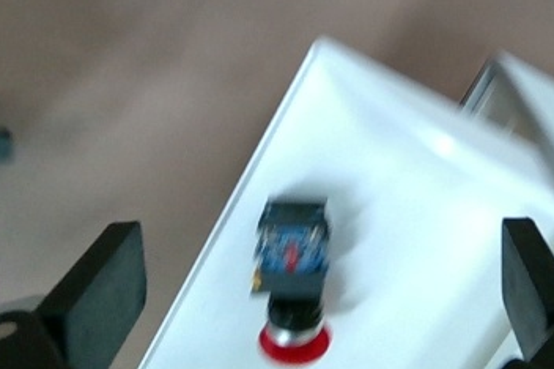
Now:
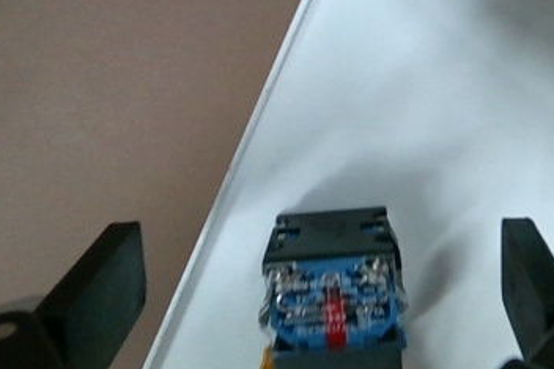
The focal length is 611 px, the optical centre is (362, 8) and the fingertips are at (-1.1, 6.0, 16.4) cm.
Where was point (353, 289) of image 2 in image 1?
[303, 241]
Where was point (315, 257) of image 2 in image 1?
[285, 223]
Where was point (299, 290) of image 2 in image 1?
[275, 240]
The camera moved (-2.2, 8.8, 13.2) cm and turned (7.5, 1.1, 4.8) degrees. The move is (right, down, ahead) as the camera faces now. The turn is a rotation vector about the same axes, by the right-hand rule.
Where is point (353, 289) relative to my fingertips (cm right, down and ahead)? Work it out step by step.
In image 1: (303, 241)
Lens distortion: small
Corrected for the turn = (303, 241) rotated by (-7.5, -1.1, -4.8) degrees = (312, 343)
Shift in y = 343 - 289 = 54 px
Pixels from centre = 343 - 8 = 335 px
Depth = (focal length * move down - pixels from centre * move ahead) / shift = (611 * 8.8 - 335 * 13.2) / 54 = (5376.8 - 4422) / 54 = 954.8 / 54 = 17.7 cm
Right of the camera = (x - centre x) * depth / focal length = (353 - 362) * 17.7 / 611 = -0.3 cm
Down from the camera = (y - centre y) * depth / focal length = (289 - 8) * 17.7 / 611 = 8.1 cm
From the fingertips = (right, down, depth) - fingertips = (-0.3, 8.1, 17.7) - (-1.1, 6.0, 16.4) = (0.8, 2.1, 1.3) cm
Between the fingers? no
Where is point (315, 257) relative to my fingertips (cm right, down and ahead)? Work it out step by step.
In image 1: (285, 223)
Lens distortion: small
Corrected for the turn = (285, 223) rotated by (-7.5, -1.1, -4.8) degrees = (291, 325)
Shift in y = 325 - 257 = 68 px
Pixels from centre = 325 - 8 = 317 px
Depth = (focal length * move down - pixels from centre * move ahead) / shift = (611 * 8.8 - 317 * 13.2) / 68 = (5376.8 - 4184.4) / 68 = 1192.4 / 68 = 17.5 cm
Right of the camera = (x - centre x) * depth / focal length = (315 - 362) * 17.5 / 611 = -1.3 cm
Down from the camera = (y - centre y) * depth / focal length = (257 - 8) * 17.5 / 611 = 7.1 cm
From the fingertips = (right, down, depth) - fingertips = (-1.3, 7.1, 17.5) - (-1.1, 6.0, 16.4) = (-0.2, 1.1, 1.1) cm
Between the fingers? maybe
